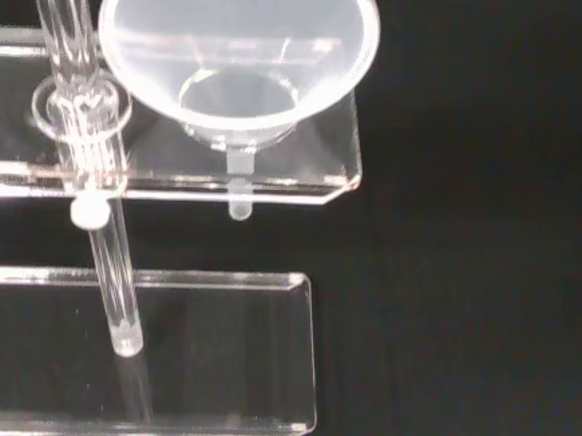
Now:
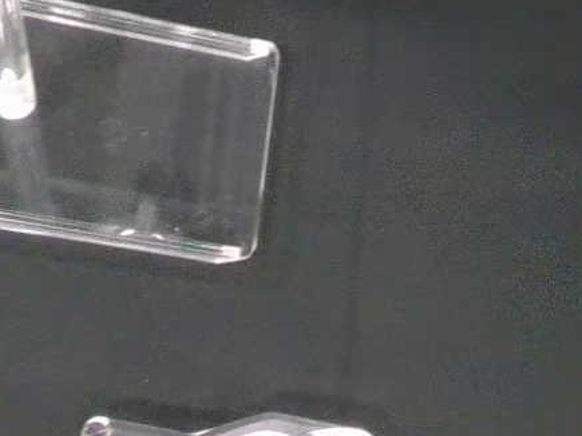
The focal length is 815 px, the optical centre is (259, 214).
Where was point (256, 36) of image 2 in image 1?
[291, 271]
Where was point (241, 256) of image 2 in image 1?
[307, 429]
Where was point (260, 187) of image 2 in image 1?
[312, 379]
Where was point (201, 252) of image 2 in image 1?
[276, 432]
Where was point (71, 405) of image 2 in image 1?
out of view
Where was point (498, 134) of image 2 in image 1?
[487, 312]
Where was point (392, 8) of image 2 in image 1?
[388, 235]
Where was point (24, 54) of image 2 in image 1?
[135, 309]
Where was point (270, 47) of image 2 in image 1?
[303, 277]
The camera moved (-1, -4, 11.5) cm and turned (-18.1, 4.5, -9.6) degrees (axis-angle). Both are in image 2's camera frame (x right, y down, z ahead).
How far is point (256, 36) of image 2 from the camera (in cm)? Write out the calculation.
Same point in image 1: (291, 271)
Lens distortion: small
Corrected for the turn = (291, 271) rotated by (18.1, -4.5, 9.6) degrees = (239, 10)
Disparity in y = 10 - 36 = -26 px
Pixels from centre = 10 - 214 = -204 px
Depth = (focal length × move down - pixels from centre × move ahead) / disparity = (815 × (-4) - (-204) × 11.5) / (-26) = (-3260 - (-2346)) / (-26) = -914 / (-26) = 35.2 cm
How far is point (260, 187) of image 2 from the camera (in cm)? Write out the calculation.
Same point in image 1: (312, 379)
Lens distortion: small
Corrected for the turn = (312, 379) rotated by (18.1, -4.5, 9.6) degrees = (241, 121)
Disparity in y = 121 - 187 = -66 px
Pixels from centre = 121 - 214 = -93 px
Depth = (focal length × move down - pixels from centre × move ahead) / disparity = (815 × (-4) - (-93) × 11.5) / (-66) = (-3260 - (-1069.5)) / (-66) = -2190.5 / (-66) = 33.2 cm
